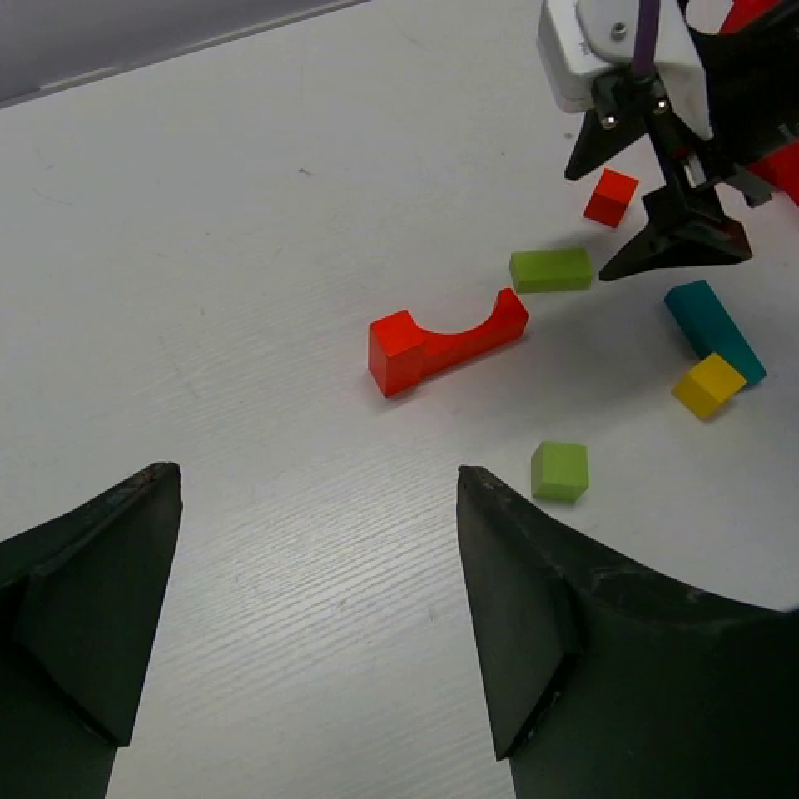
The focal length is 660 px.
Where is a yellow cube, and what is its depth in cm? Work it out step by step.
Position in the image: (709, 385)
Opposite edges: (687, 407), (730, 365)
Size in the image = sqrt((730 - 687)^2 + (407 - 365)^2) = 60 px
Actual size ≈ 3.4 cm
Depth = focal length * actual size / size in the image = 660 * 3.4 / 60 = 37.4 cm
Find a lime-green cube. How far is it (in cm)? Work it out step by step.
Position in the image: (560, 470)
Opposite edges: (560, 443), (560, 501)
Size in the image = 501 - 443 = 58 px
Actual size ≈ 3.3 cm
Depth = focal length * actual size / size in the image = 660 * 3.3 / 58 = 37.6 cm
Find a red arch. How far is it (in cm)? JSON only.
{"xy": [446, 338], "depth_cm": 39.6}
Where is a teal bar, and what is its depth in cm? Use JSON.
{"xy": [713, 328], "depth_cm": 40.9}
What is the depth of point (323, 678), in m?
0.34
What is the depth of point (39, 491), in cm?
38.7
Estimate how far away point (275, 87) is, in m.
0.53
